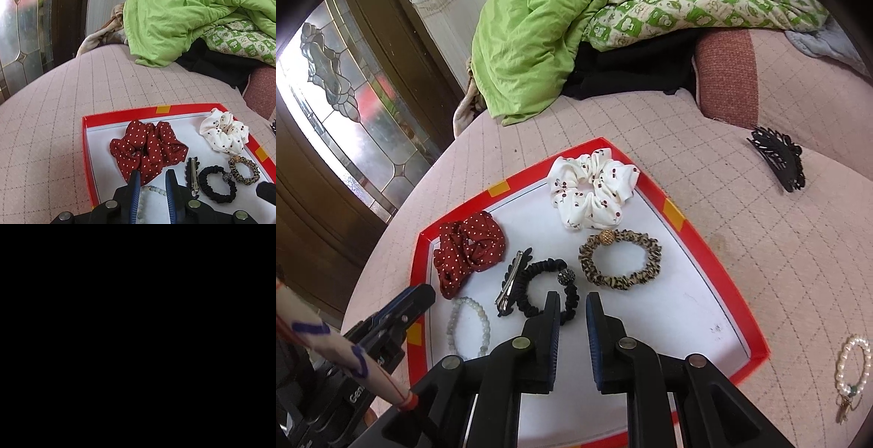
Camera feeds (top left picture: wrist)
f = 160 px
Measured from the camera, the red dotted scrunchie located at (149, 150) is 6.3in away.
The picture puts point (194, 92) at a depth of 13.9in.
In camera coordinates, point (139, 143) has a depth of 6.8in.
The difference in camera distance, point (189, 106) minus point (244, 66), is -5.4in.
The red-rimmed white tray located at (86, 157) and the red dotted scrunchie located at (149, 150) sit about 2.8in from each other.
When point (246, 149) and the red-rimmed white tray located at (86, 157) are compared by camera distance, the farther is point (246, 149).
